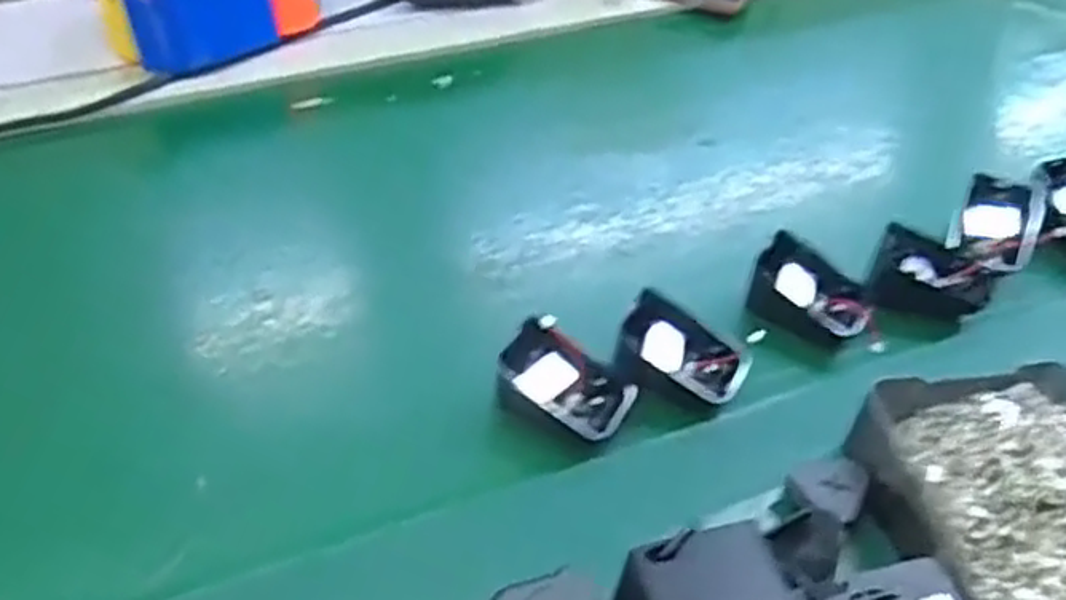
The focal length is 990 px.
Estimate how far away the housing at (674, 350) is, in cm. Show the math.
Edge pixels: (623, 320), (736, 395)
Real size: about 7.3 cm
Apparent size = sqrt((736 - 623)^2 + (395 - 320)^2) = 136 px
Depth = focal length * real size / apparent size = 990 * 7.3 / 136 = 53.1 cm
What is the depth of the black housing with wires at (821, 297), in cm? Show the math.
Edge pixels: (756, 261), (881, 349)
Real size: about 8.9 cm
Apparent size = sqrt((881 - 756)^2 + (349 - 261)^2) = 153 px
Depth = focal length * real size / apparent size = 990 * 8.9 / 153 = 57.6 cm
